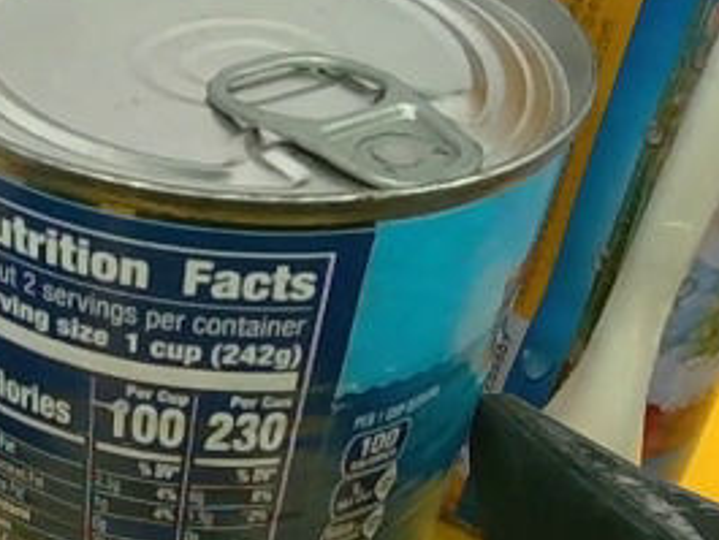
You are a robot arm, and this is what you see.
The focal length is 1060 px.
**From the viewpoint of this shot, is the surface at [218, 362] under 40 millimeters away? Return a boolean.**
False

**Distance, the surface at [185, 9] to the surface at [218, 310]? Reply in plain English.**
Straight-line distance, the surface at [185, 9] to the surface at [218, 310]: 39 millimeters.

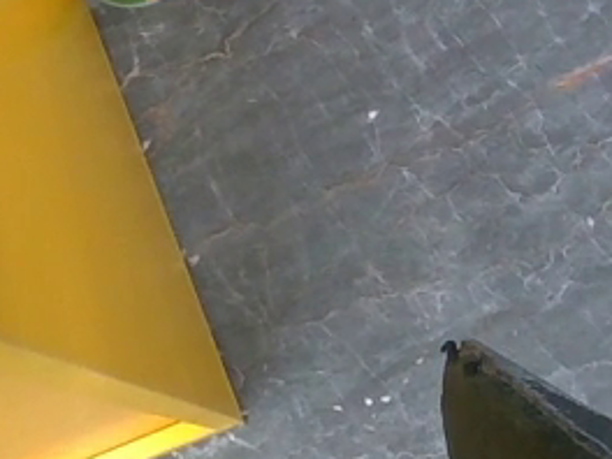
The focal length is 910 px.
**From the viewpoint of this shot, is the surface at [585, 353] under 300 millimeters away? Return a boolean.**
False

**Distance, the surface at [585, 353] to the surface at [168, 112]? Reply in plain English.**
Straight-line distance, the surface at [585, 353] to the surface at [168, 112]: 223 millimeters.

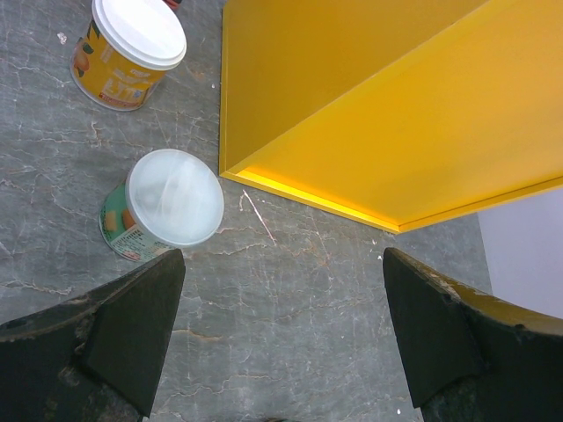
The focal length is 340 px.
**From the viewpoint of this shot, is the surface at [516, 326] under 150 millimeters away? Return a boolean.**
True

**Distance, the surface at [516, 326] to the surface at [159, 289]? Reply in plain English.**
Straight-line distance, the surface at [516, 326] to the surface at [159, 289]: 105 millimeters.

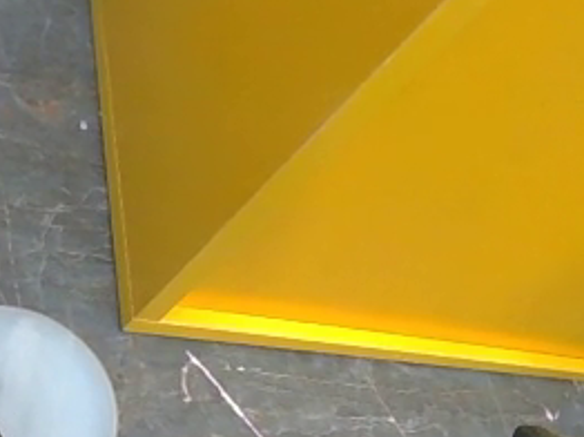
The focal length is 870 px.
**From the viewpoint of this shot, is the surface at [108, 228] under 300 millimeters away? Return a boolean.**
False

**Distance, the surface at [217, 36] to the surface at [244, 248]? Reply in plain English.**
Straight-line distance, the surface at [217, 36] to the surface at [244, 248]: 82 millimeters.

